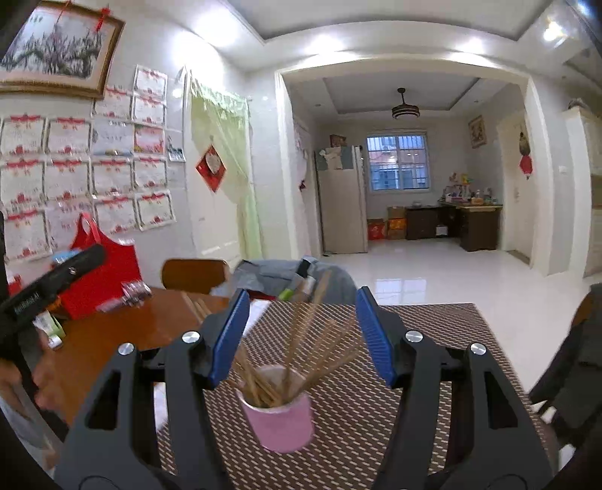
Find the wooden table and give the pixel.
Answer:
[124, 339]

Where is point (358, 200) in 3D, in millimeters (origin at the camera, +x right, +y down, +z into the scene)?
(881, -500, 3587)

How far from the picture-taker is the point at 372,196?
4.545 m

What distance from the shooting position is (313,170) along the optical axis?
3603mm

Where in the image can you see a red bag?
[102, 271]

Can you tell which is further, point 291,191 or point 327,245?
point 327,245

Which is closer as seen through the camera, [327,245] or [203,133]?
[203,133]

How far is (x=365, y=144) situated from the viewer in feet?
14.360

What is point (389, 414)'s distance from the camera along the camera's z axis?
0.247m

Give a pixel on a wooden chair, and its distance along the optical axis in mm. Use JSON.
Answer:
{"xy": [194, 273], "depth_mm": 972}

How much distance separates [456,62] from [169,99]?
2693mm

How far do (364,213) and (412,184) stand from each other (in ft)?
5.148

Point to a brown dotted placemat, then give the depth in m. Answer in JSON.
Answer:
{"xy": [446, 323], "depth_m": 0.439}

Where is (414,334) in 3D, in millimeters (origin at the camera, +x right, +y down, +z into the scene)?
(42, 38, 74)

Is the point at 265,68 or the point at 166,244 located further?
the point at 265,68

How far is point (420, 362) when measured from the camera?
60 millimetres

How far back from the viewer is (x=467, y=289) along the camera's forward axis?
1.894 m

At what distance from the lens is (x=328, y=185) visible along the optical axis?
3662 millimetres

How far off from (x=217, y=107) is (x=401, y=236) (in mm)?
3968

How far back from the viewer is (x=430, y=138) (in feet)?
13.038

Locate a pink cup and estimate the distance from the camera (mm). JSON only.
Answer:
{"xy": [280, 417], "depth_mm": 185}

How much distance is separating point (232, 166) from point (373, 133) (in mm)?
3343
